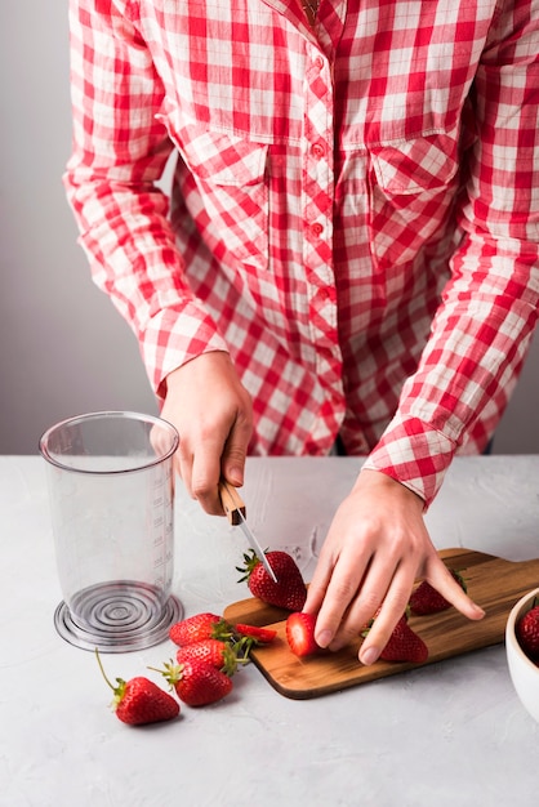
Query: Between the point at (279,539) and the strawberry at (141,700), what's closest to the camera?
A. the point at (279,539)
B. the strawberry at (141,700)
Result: B. the strawberry at (141,700)
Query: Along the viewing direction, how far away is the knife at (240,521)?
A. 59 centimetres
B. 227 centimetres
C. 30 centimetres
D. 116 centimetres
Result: D. 116 centimetres
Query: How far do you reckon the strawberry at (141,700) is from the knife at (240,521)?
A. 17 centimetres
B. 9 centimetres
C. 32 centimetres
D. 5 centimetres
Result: A. 17 centimetres
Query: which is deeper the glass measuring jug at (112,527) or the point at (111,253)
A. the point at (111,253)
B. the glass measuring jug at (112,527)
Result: A. the point at (111,253)
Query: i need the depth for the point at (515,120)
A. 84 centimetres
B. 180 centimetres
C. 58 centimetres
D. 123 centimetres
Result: D. 123 centimetres
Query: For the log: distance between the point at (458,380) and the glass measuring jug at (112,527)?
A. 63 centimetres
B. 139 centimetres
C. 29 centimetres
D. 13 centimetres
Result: C. 29 centimetres
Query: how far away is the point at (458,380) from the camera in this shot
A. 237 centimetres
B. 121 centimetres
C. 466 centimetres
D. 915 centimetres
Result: B. 121 centimetres
